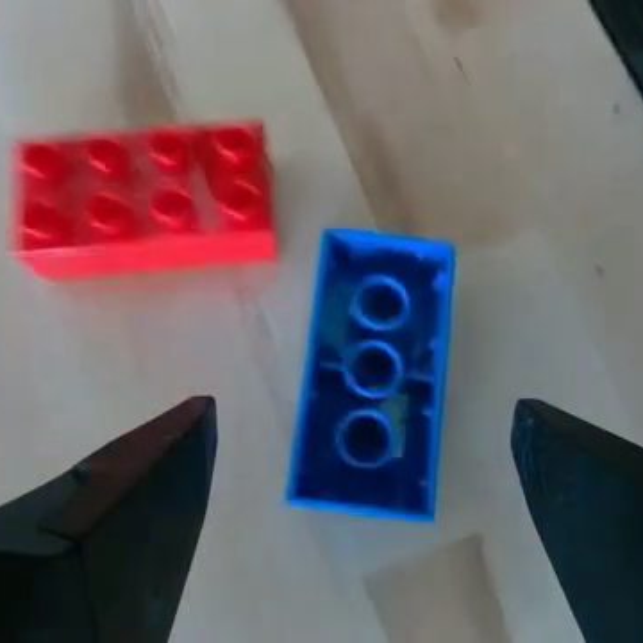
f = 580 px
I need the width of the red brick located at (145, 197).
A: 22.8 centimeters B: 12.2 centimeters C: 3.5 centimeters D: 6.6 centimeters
C
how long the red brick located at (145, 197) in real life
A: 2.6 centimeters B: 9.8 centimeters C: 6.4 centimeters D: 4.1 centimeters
C
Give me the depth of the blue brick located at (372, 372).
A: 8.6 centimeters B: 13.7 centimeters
B
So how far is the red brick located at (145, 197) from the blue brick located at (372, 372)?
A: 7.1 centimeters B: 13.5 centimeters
A
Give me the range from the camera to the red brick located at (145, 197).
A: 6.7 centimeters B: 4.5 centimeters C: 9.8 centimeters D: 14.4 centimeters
D
